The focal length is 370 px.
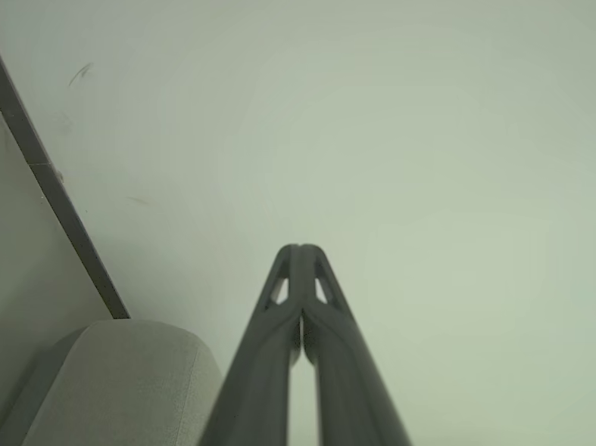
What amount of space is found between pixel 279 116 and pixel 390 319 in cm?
59.0

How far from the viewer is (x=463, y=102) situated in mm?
694

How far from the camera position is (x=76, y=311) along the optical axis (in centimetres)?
89.1

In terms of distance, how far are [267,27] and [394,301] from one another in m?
0.676

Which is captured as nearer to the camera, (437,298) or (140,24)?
(140,24)

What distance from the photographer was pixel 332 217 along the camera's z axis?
2.657ft

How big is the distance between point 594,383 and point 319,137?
3.951 feet

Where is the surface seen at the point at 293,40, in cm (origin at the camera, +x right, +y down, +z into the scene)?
(-0.7, -31.6, 63.9)

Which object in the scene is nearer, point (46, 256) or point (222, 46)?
point (222, 46)

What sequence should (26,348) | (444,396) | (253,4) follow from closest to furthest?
(253,4), (26,348), (444,396)

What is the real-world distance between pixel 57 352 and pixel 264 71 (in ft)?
2.414

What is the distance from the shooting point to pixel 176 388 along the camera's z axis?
2.222 feet

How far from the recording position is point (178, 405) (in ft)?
2.125

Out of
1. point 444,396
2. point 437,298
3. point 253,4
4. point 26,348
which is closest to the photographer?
point 253,4

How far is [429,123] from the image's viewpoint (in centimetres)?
71.2

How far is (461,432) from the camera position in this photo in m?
1.238

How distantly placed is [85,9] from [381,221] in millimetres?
673

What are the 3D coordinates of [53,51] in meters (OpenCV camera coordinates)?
(-0.423, -0.299, 0.637)

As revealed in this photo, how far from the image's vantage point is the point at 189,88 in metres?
0.673

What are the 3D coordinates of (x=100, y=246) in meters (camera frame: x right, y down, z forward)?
(-0.451, 0.052, 0.848)

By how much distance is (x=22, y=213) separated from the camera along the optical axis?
738 mm

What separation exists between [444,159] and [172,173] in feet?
1.819
